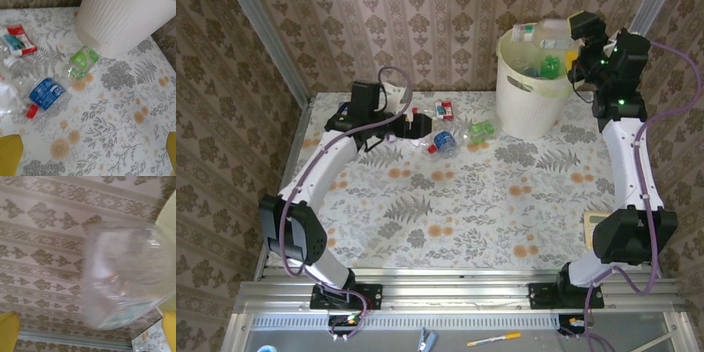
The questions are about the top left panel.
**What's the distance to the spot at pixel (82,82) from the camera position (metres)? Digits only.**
0.406

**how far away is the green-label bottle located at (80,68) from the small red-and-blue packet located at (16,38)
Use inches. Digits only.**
6.5

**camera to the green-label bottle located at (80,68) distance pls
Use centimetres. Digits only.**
35.5

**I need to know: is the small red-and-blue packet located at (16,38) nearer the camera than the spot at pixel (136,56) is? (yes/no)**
yes

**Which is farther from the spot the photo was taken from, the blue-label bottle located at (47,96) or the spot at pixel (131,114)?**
spot at pixel (131,114)

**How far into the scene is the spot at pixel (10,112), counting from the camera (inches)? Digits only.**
11.1

